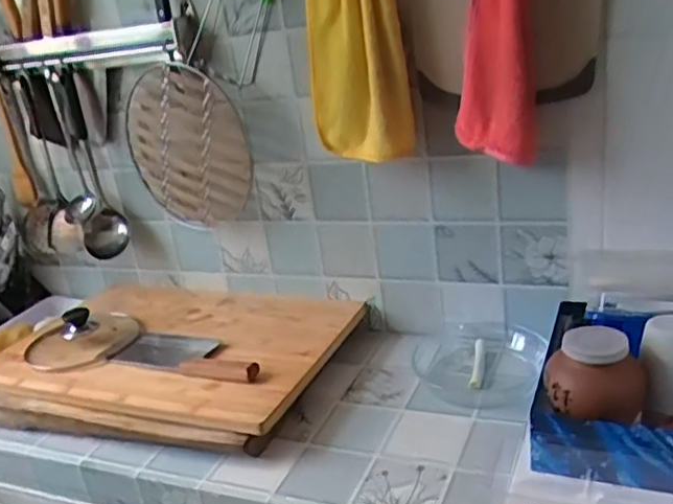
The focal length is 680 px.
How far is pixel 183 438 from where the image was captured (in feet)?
2.968

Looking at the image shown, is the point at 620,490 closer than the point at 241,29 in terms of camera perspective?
Yes

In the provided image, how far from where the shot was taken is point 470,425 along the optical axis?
907 millimetres

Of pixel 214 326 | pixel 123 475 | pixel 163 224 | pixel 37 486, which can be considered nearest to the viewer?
pixel 123 475

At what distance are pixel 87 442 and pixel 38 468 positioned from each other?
90 mm

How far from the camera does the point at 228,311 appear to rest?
1183 millimetres

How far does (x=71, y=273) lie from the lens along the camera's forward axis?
141.1 cm

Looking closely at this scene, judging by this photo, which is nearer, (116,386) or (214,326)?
(116,386)

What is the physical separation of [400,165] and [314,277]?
28.0cm

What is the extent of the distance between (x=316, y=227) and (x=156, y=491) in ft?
1.603

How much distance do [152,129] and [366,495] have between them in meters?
0.716

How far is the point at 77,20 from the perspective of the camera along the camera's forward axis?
1178mm

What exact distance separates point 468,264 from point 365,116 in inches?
11.53

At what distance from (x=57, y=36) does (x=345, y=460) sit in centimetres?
86.0

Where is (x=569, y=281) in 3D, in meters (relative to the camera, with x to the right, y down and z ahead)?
(0.354, 0.045, 1.034)

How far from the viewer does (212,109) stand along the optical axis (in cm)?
108.0

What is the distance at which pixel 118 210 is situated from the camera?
4.250 feet

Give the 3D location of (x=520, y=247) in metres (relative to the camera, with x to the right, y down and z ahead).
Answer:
(0.284, -0.007, 1.044)

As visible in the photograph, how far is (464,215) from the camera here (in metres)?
1.052

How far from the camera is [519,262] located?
1.050 m

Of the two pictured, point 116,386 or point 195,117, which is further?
point 195,117

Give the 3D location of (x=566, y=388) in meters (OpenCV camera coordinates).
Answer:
(0.260, 0.154, 0.764)

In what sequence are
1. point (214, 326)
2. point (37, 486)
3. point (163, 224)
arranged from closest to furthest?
point (37, 486) < point (214, 326) < point (163, 224)
